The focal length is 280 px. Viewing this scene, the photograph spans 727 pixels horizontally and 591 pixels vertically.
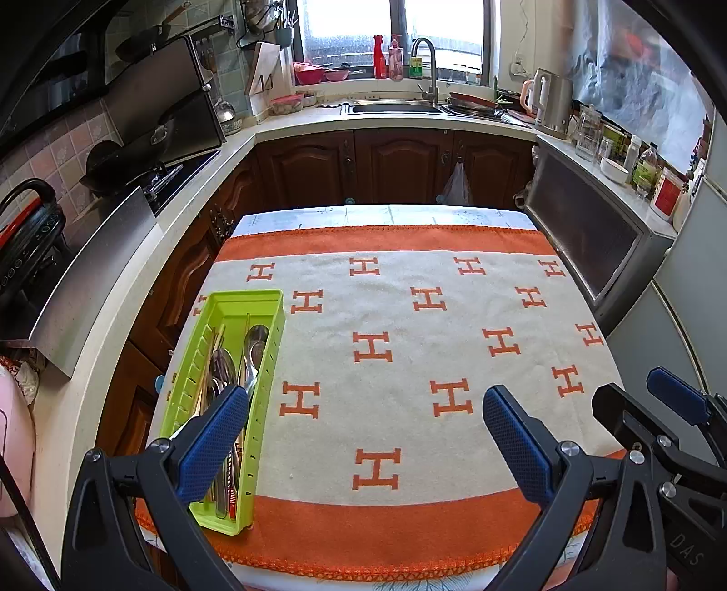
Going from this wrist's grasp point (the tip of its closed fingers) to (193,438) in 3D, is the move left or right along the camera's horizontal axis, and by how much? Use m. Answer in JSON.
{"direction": "left", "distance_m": 0.054}

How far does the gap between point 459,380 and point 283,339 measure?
232mm

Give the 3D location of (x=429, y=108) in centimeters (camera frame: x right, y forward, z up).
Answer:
(29.6, 98.0, 88.8)

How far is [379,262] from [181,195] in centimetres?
47.5

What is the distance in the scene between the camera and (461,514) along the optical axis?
212 millimetres

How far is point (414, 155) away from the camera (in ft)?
2.98

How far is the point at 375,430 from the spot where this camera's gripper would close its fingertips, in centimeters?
17.9

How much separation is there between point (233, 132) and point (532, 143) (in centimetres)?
118.6

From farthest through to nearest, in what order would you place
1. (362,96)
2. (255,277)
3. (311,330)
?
1. (362,96)
2. (255,277)
3. (311,330)

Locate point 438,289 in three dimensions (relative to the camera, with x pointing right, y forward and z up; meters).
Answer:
(0.113, 0.406, 0.028)

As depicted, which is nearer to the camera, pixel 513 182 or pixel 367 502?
pixel 367 502

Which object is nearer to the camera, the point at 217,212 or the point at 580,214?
the point at 217,212

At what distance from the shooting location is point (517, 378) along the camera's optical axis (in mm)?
305

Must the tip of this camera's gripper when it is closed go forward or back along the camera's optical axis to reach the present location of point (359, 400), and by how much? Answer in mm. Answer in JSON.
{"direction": "forward", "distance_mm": 175}

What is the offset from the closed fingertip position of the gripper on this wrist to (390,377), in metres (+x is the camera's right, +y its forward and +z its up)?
(0.033, 0.190, -0.046)

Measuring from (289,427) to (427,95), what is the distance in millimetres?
1428

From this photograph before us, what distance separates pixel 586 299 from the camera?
0.68 m

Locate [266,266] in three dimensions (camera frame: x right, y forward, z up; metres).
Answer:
(-0.165, 0.459, 0.074)

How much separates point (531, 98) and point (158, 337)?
153.9 centimetres

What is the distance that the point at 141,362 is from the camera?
34.3 cm

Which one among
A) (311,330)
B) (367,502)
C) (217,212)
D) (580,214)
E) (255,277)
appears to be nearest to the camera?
(367,502)

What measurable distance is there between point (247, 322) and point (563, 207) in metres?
1.03

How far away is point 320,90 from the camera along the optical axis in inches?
42.71

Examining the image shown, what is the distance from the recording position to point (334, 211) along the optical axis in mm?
564

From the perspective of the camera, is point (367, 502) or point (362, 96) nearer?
point (367, 502)

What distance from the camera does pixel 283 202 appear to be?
1027 mm

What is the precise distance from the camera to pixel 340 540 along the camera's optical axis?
8.01 inches
